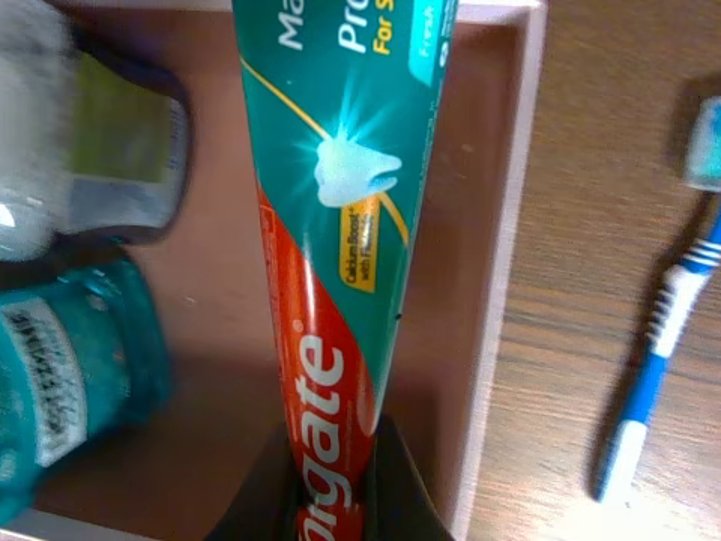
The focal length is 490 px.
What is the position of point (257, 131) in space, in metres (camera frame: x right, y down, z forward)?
(-0.013, -0.018, 0.062)

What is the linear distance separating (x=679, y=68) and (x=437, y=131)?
10.2 cm

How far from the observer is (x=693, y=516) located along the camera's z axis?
0.776ft

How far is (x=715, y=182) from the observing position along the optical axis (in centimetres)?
21.3

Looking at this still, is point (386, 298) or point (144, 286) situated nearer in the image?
point (386, 298)

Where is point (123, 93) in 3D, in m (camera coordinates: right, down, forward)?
(-0.086, -0.065, 0.169)

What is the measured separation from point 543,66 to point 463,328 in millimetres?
122

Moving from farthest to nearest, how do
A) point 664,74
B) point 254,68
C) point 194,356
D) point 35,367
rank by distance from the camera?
1. point 194,356
2. point 664,74
3. point 35,367
4. point 254,68

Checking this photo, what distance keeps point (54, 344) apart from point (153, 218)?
0.231 ft

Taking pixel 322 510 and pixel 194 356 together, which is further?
pixel 194 356

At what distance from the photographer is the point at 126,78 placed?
173 mm

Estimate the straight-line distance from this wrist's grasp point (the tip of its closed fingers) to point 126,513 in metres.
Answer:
0.14

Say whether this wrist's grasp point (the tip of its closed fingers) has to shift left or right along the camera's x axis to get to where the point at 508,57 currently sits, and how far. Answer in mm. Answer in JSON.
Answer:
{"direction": "right", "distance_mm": 54}

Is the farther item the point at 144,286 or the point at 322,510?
the point at 144,286

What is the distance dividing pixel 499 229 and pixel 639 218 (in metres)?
0.12

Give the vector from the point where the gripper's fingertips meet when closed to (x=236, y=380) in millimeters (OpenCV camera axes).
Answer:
(-55, 23, 154)

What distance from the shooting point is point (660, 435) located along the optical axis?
234 millimetres

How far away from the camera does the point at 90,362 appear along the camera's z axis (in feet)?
0.61

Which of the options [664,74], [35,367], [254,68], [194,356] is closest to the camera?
[254,68]

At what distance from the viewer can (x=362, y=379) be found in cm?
7.0

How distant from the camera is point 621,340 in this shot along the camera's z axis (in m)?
0.23

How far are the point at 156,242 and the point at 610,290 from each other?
0.22 m

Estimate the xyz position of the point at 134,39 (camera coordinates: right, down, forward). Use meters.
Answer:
(-0.088, -0.090, 0.181)

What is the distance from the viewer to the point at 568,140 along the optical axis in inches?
8.85

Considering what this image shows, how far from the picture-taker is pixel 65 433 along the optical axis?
0.17m

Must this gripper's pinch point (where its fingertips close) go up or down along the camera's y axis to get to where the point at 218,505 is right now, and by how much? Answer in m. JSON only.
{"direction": "down", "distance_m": 0.065}

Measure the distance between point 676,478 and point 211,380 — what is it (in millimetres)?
224
